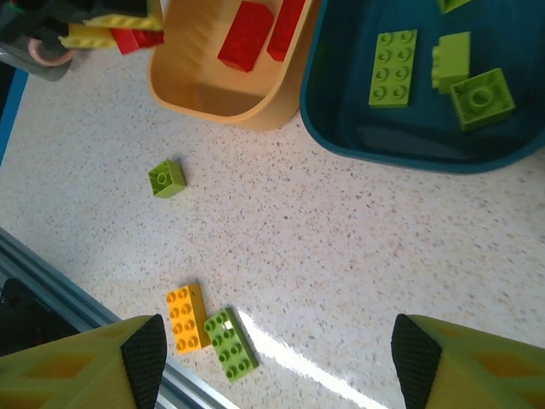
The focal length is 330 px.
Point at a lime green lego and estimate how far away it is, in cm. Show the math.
Location: (394, 55)
Edge pixels: (388, 106), (397, 31)
Apparent size = sqrt((397 - 388)^2 + (106 - 31)^2) = 76 px
True size: about 6.5 cm
Depth = focal length * true size / apparent size = 330 * 6.5 / 76 = 28.2 cm
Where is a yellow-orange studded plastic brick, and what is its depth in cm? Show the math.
Location: (186, 304)
Edge pixels: (182, 287), (195, 349)
Apparent size = sqrt((195 - 182)^2 + (349 - 287)^2) = 63 px
True size: about 6.1 cm
Depth = focal length * true size / apparent size = 330 * 6.1 / 63 = 32.0 cm
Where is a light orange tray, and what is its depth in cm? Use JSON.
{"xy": [192, 83], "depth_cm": 37.1}
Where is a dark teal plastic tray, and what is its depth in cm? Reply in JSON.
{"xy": [421, 136], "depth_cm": 27.0}
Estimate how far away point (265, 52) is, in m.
0.35
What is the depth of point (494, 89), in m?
0.24
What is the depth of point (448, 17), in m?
0.27
